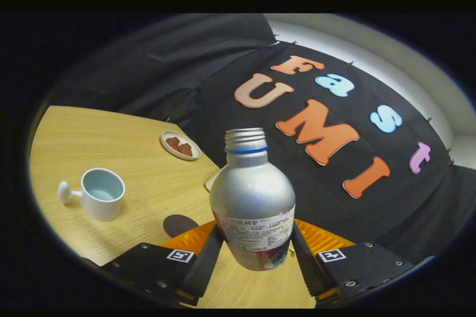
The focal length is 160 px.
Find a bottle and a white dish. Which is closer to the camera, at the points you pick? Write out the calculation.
Bottle: at (251, 190), depth ≈ 9.8 cm
White dish: at (170, 133), depth ≈ 61.5 cm
Depths: 9.8 < 61.5
Answer: bottle
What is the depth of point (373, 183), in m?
0.68
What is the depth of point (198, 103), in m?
0.89
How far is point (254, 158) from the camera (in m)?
0.10
